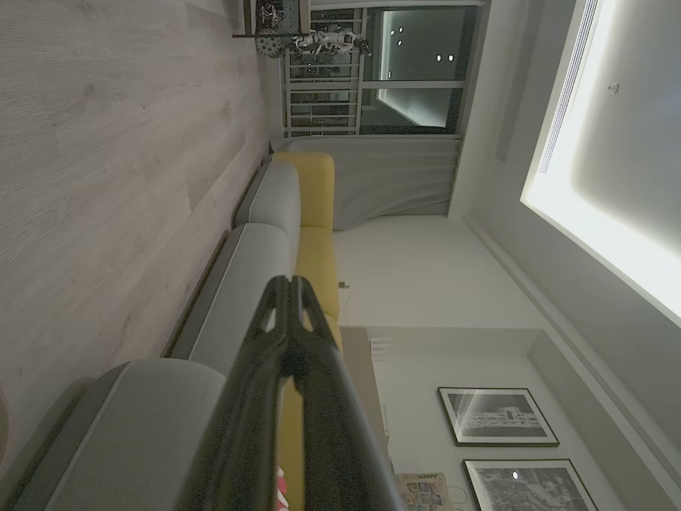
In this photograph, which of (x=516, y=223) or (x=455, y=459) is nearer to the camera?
(x=455, y=459)

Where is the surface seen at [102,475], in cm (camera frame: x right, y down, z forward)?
(-36.6, 34.1, 49.1)

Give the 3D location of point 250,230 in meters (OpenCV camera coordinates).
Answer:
(-0.484, -0.137, 1.815)

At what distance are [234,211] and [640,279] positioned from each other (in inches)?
100.29

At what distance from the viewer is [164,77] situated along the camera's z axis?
1.060 metres

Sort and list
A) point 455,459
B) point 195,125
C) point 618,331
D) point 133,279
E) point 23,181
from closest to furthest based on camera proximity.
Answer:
point 23,181 → point 133,279 → point 195,125 → point 455,459 → point 618,331

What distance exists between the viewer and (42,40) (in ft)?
1.770

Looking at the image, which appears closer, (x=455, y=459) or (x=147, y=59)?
(x=147, y=59)

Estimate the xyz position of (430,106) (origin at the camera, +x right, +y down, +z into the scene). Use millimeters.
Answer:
(1013, -1702, 4005)

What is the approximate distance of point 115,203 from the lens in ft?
2.644

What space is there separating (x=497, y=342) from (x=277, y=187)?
81.05 inches

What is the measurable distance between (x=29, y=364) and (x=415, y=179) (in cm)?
386.8

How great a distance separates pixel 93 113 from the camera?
2.304ft

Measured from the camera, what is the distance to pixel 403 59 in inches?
147.05

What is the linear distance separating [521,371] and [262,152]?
2831 mm

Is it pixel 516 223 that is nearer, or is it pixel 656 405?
pixel 656 405

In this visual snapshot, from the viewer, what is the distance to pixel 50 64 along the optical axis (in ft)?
1.852

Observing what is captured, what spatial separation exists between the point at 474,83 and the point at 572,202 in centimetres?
150.6

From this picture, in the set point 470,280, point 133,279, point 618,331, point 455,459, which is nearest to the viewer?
point 133,279

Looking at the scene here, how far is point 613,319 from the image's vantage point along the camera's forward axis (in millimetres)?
2560

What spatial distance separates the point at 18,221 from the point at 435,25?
4.156 metres

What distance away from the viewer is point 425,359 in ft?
9.394

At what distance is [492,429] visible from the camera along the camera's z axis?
240.1 centimetres
